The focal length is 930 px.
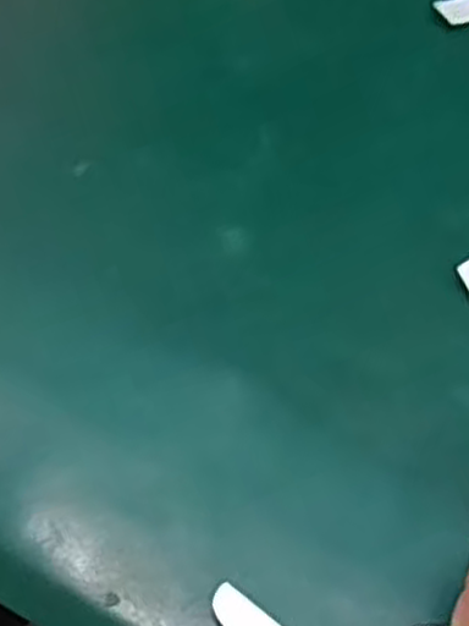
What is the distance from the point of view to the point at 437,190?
0.900ft

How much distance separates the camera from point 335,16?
1.009 ft

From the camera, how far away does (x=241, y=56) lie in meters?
0.301

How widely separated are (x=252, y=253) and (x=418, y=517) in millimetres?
88

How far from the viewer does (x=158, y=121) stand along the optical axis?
289mm

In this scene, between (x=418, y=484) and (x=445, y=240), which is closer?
(x=418, y=484)

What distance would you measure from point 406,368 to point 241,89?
105 mm

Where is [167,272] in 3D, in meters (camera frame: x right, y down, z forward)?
(-0.019, -0.011, 0.266)

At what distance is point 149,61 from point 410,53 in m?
0.082

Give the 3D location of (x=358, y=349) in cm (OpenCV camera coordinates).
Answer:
(3.4, 1.0, 25.3)

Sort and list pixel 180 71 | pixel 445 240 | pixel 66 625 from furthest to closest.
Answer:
pixel 180 71
pixel 445 240
pixel 66 625

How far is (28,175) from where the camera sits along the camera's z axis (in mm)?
277

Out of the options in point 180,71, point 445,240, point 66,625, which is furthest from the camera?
point 180,71

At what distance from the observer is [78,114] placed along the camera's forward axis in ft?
0.947

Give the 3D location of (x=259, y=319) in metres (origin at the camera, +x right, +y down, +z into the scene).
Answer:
(0.007, 0.002, 0.259)

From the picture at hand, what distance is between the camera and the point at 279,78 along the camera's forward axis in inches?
11.67

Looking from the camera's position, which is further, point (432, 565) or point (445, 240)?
point (445, 240)

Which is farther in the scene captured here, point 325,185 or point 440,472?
point 325,185

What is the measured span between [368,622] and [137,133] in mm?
158

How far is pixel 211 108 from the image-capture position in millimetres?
292

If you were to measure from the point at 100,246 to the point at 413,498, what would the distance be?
4.43 inches

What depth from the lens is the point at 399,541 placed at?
0.229 m

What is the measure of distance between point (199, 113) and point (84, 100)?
35 mm
